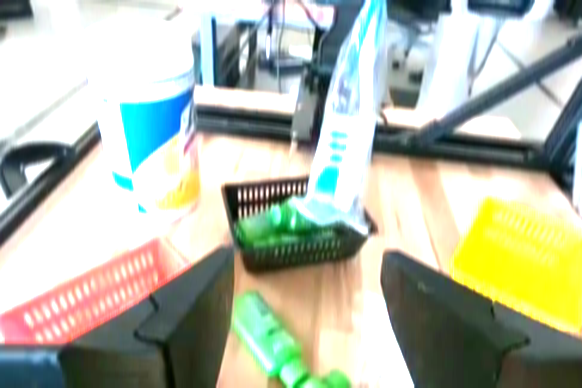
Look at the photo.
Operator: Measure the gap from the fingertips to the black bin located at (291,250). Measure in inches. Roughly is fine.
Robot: 12 inches
